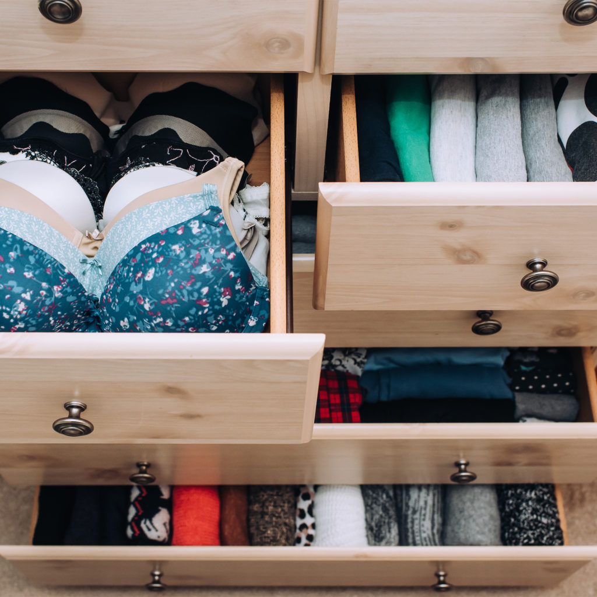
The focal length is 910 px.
- the navy folded garment at pixel (439, 411) distance from lens (mm): 1154
- the vertically filed clothing at pixel (541, 131) distance from viewpoint (mm): 987
- camera-nearest of the bra cup at pixel (185, 283) and the red folded garment at pixel (195, 515): bra cup
- the spot at pixel (536, 264) distance to camera (mm): 886
- line length the bra cup at pixel (185, 283) to the navy folded garment at pixel (439, 411) (mm): 393
